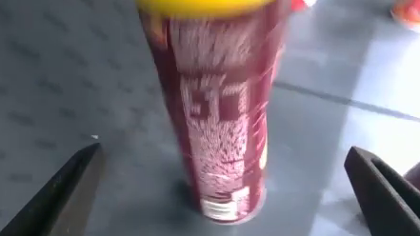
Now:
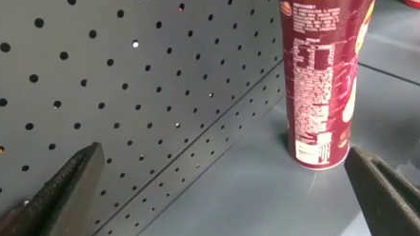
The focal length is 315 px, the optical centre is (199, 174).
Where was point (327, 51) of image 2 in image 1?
[237, 96]
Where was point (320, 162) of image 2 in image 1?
[237, 216]
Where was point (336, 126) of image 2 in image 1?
[253, 177]
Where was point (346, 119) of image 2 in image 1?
[262, 165]
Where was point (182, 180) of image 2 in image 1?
out of view
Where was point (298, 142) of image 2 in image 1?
[206, 201]
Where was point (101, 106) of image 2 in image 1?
out of view
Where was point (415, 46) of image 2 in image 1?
[294, 49]
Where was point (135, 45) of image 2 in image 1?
out of view
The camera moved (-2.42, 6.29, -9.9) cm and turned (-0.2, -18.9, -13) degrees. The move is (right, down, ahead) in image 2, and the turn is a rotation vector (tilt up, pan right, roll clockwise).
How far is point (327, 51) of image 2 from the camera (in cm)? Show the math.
Same point in image 1: (237, 96)
Lens distortion: small
Without the rotation = (237, 96) rotated by (0.2, 18.9, 13) degrees = (370, 110)
Parallax in y = 110 - 51 = 59 px
Pixels from centre = 110 - 174 = -64 px
Depth = (focal length * move down - pixels from centre * move ahead) / parallax = (315 * 6.29 - (-64) * (-9.9)) / 59 = (1981.35 - 633.6) / 59 = 1347.75 / 59 = 22.8 cm
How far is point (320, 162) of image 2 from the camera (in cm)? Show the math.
Same point in image 1: (237, 216)
Lens distortion: small
Without the rotation = (237, 216) rotated by (0.2, 18.9, 13) degrees = (338, 240)
Parallax in y = 240 - 162 = 78 px
Pixels from centre = 240 - 174 = 66 px
Depth = (focal length * move down - pixels from centre * move ahead) / parallax = (315 * 6.29 - 66 * (-9.9)) / 78 = (1981.35 - (-653.4)) / 78 = 2634.75 / 78 = 33.8 cm
